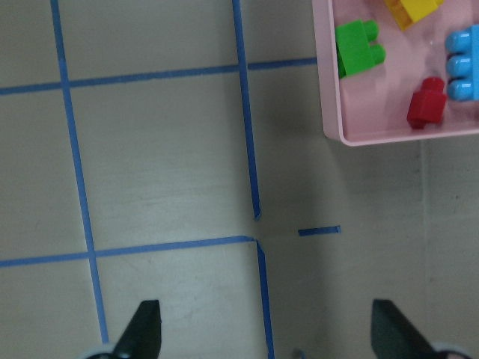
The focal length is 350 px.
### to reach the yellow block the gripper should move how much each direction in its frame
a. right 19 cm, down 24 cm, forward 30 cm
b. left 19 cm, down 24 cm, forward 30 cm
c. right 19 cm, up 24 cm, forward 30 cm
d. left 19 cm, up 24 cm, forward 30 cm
c

